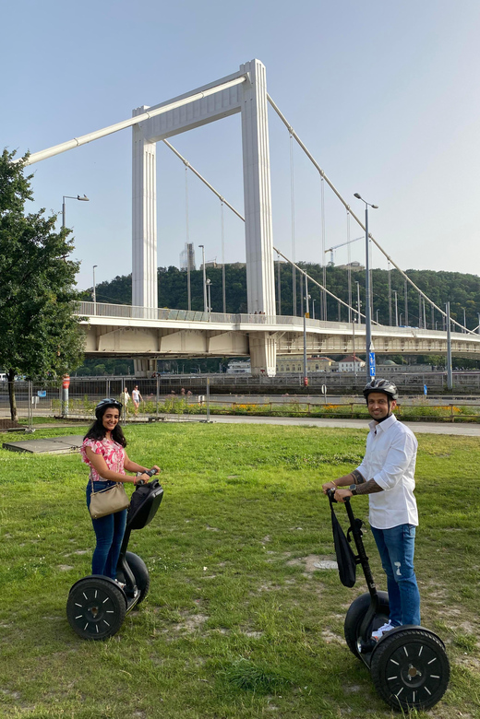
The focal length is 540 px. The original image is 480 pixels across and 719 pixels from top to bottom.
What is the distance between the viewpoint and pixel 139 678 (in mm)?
3178

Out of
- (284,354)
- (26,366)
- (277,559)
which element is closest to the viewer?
(277,559)

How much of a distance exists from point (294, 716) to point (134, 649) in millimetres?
1228

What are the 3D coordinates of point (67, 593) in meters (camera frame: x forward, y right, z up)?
(4.47, -1.42, -1.93)

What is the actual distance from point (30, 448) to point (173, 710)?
10.6 metres

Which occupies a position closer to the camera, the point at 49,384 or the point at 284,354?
the point at 49,384

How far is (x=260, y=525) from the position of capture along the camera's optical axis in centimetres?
640

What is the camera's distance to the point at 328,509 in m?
7.20

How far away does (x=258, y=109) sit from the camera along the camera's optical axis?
42.6 m

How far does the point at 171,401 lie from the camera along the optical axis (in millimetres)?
25062

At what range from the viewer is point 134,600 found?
3.97 metres

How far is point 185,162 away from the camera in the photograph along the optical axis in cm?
5788

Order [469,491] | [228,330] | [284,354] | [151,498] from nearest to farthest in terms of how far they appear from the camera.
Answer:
1. [151,498]
2. [469,491]
3. [228,330]
4. [284,354]

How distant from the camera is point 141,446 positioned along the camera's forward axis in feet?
43.6

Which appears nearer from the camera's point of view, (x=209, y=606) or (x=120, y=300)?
(x=209, y=606)

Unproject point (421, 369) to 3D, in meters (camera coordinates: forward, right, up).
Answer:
(78.62, 26.34, -1.41)

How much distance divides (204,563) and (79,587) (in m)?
1.65

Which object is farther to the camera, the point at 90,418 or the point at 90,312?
the point at 90,312

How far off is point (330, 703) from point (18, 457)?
1016cm

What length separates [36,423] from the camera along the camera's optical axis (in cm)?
2027

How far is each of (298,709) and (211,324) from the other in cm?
3458

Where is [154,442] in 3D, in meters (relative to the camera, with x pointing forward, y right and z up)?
(14.29, -2.25, -2.18)

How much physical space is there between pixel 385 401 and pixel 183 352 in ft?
115
